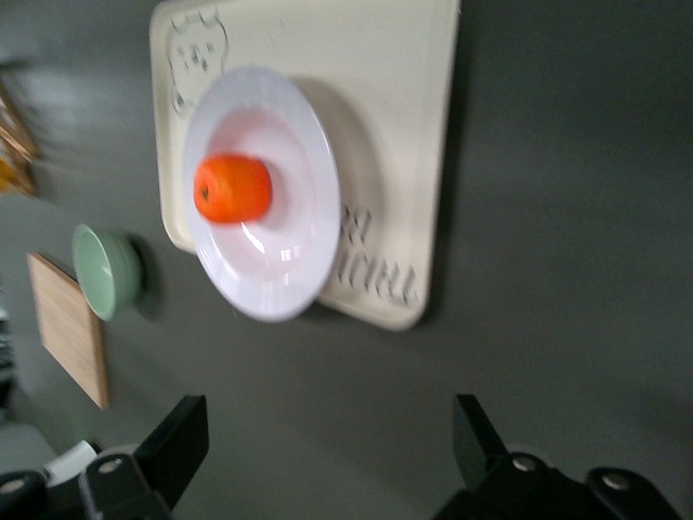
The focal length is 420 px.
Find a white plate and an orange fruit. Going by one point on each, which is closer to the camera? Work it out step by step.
White plate: at (267, 264), depth ≈ 41.2 cm
Orange fruit: at (232, 183), depth ≈ 36.3 cm
Depths: 36.3 < 41.2
Closer to the camera: orange fruit
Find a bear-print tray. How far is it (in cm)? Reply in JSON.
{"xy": [369, 62], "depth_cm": 31.1}
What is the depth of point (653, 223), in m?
0.222
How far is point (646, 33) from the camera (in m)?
0.210
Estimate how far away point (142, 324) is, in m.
0.661
